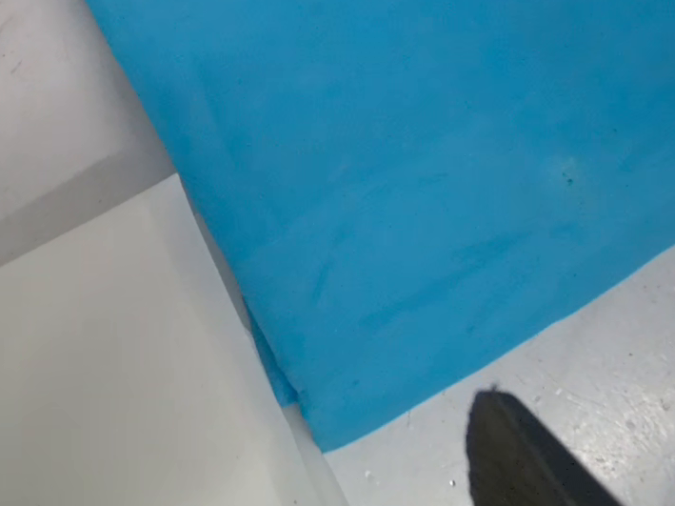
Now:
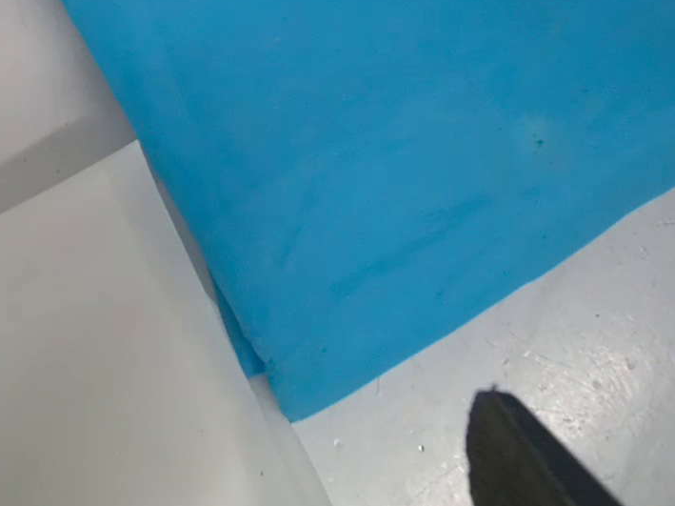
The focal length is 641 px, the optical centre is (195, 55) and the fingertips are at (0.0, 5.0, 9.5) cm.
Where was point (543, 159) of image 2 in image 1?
[573, 197]
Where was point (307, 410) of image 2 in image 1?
[338, 441]
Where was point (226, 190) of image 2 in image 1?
[261, 222]
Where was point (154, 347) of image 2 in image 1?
[183, 371]
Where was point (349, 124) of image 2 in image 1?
[381, 160]
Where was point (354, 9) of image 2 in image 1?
[386, 48]
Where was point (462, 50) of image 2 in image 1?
[491, 89]
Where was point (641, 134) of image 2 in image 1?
[672, 175]
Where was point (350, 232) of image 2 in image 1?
[382, 267]
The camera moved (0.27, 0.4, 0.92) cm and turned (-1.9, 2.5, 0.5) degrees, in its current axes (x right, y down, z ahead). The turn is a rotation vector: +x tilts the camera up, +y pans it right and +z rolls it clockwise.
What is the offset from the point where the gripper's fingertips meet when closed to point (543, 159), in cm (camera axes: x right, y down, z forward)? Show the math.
Same point in image 1: (573, 197)
Lens distortion: small, but non-square pixels can throw off triangulation
Estimated depth ≈ 18.8 cm
Right of the camera ≈ 10.2 cm
Down from the camera ≈ 2.9 cm
Offset = (right, down, depth) - fingertips = (10.2, 2.9, 18.8) - (0.0, 5.0, 9.5) = (10.2, -2.1, 9.3) cm
Would closing now pinch that exact spot? no
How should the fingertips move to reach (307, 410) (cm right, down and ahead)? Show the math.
Same point in image 1: (338, 441)
Lens distortion: small
With the camera's turn undone = (338, 441) rotated by (1.9, -2.5, -0.5) degrees = (310, 408)
Disparity in x = 310 - 307 = 3 px, too small to triangulate
Estimated depth ≈ 17.1 cm
Right of the camera ≈ 3.0 cm
Down from the camera ≈ 8.9 cm
Offset = (right, down, depth) - fingertips = (3.0, 8.9, 17.1) - (0.0, 5.0, 9.5) = (3.0, 3.9, 7.6) cm
Would closing now pinch that exact spot? no
